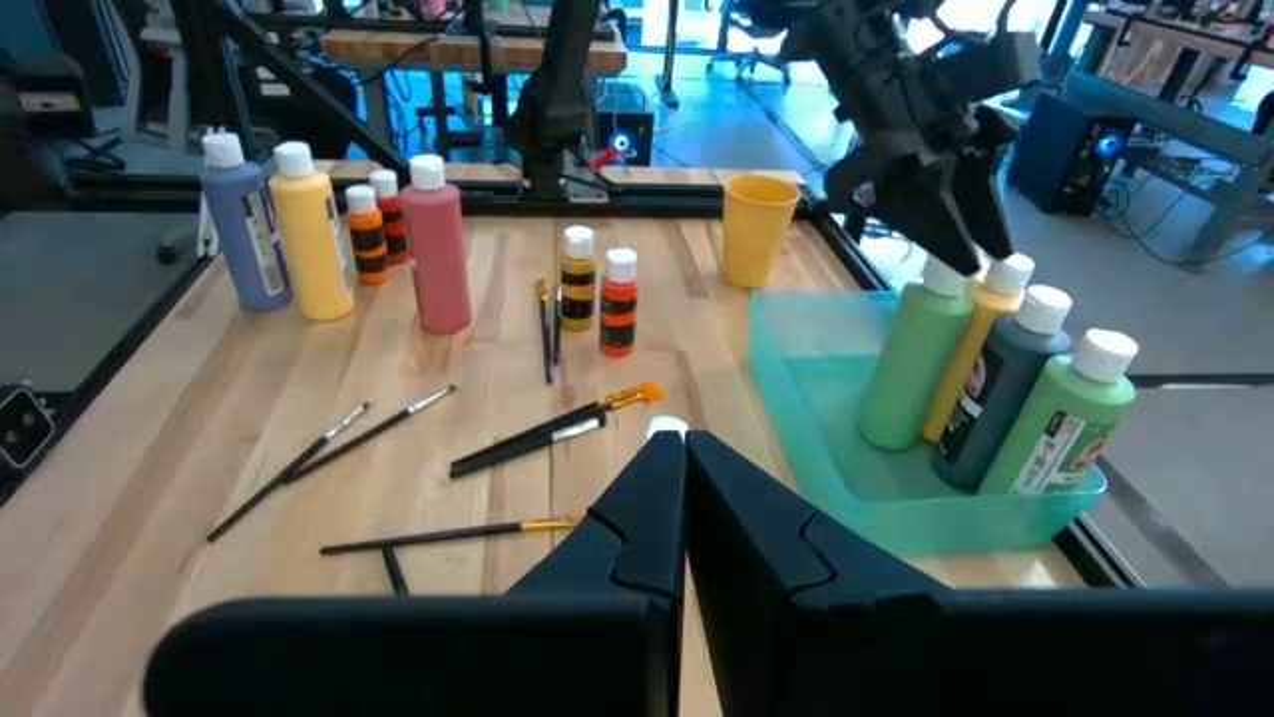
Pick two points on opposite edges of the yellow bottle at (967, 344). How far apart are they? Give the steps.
Real size ≈ 13.4 cm
Edges: (930, 407), (1021, 255)
Apparent size = sqrt((1021 - 930)^2 + (407 - 255)^2) = 177 px
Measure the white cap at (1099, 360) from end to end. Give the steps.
Real size ≈ 3.2 cm
Edges: (1090, 377), (1117, 332)
Apparent size = sqrt((1117 - 1090)^2 + (377 - 332)^2) = 52 px
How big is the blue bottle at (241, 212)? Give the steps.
Real size ≈ 16.2 cm
Edges: (218, 133), (270, 309)
Apparent size = sqrt((270 - 218)^2 + (309 - 133)^2) = 184 px
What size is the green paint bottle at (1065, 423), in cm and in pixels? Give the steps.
Real size ≈ 11.3 cm
Edges: (1028, 492), (1116, 333)
Apparent size = sqrt((1116 - 1028)^2 + (492 - 333)^2) = 182 px
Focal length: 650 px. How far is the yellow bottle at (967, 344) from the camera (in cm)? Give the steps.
Distance from the camera = focal length * real size / apparent size = 650 * 13.4 / 177 = 49.2 cm
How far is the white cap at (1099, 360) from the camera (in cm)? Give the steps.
Distance from the camera = focal length * real size / apparent size = 650 * 3.2 / 52 = 40.0 cm
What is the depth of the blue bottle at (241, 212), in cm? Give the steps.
Distance from the camera = focal length * real size / apparent size = 650 * 16.2 / 184 = 57.2 cm
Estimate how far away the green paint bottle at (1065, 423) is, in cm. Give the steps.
Distance from the camera = focal length * real size / apparent size = 650 * 11.3 / 182 = 40.4 cm
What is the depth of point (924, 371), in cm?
48.2
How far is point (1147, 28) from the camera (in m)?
2.759
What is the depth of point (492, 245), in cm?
76.8
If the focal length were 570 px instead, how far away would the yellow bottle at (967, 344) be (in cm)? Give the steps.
Distance from the camera = focal length * real size / apparent size = 570 * 13.4 / 177 = 43.2 cm
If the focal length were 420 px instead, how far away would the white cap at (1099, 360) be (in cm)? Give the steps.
Distance from the camera = focal length * real size / apparent size = 420 * 3.2 / 52 = 25.8 cm
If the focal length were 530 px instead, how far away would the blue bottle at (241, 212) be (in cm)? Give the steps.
Distance from the camera = focal length * real size / apparent size = 530 * 16.2 / 184 = 46.7 cm
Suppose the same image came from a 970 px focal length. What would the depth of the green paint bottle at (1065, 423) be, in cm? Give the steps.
Distance from the camera = focal length * real size / apparent size = 970 * 11.3 / 182 = 60.2 cm
